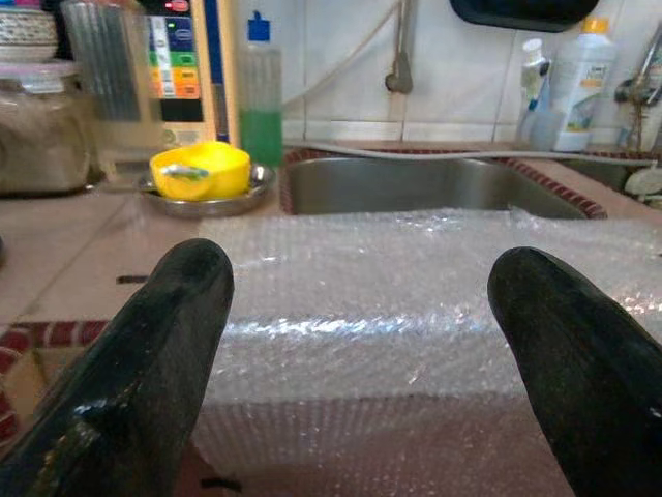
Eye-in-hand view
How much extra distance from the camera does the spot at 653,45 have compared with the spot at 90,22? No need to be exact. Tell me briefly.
Roughly 12 in farther from the camera.
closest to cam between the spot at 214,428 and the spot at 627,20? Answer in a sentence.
The spot at 214,428 is the nearer one.
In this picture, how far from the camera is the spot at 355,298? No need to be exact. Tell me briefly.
Somewhere near 12 in.
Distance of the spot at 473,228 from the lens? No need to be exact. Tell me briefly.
About 16 in from the camera.
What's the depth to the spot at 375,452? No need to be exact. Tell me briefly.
Somewhere near 15 in.
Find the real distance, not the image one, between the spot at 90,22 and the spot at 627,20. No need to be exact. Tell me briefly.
Just about 35 in.
